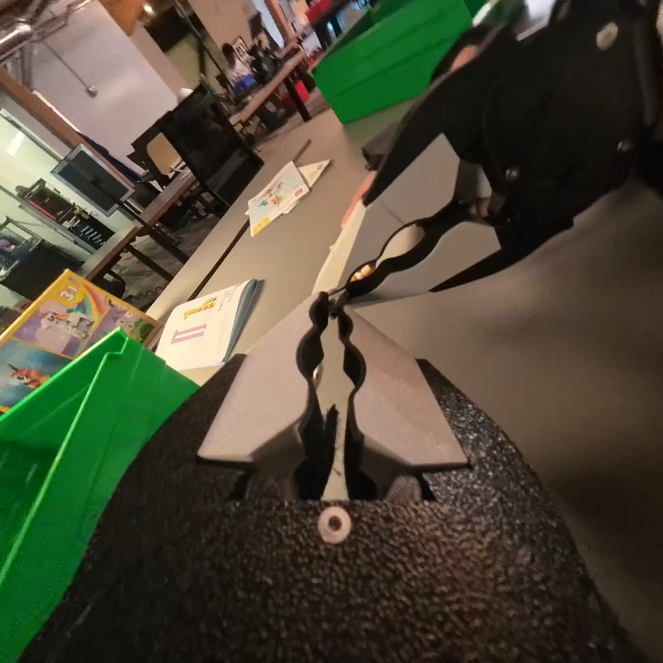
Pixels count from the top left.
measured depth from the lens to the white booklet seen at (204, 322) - 36.9cm.
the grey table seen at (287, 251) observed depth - 38.7cm.
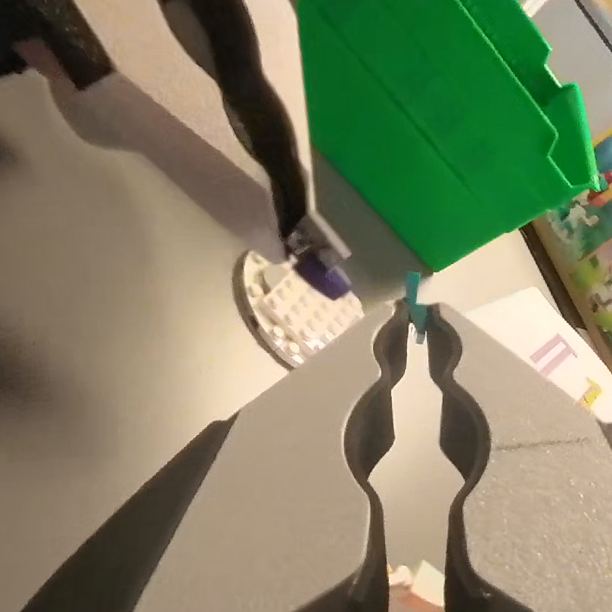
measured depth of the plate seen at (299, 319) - 23.7cm.
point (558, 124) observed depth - 40.0cm.
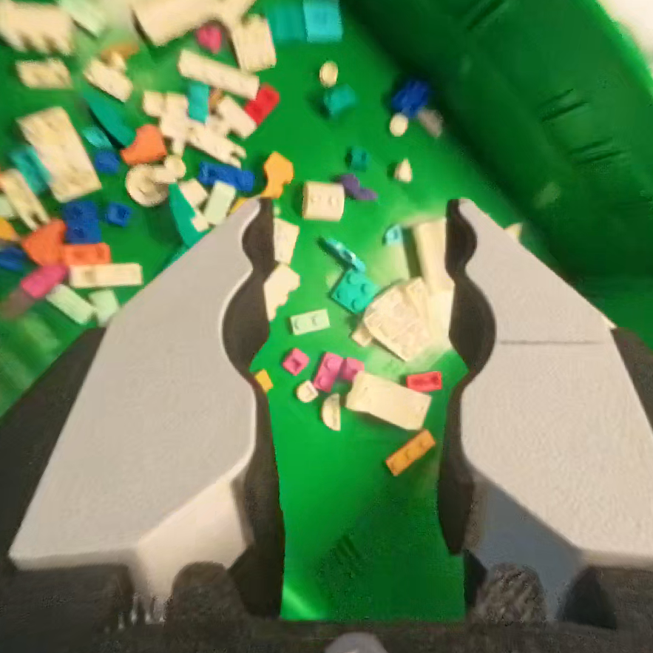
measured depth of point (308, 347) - 26.4cm.
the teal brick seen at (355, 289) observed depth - 26.2cm.
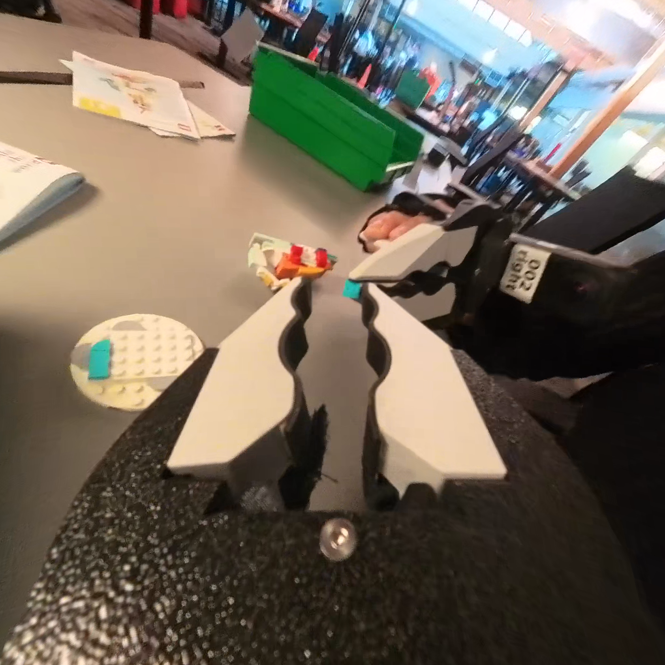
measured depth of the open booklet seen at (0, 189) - 19.9cm.
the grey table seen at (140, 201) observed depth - 27.1cm.
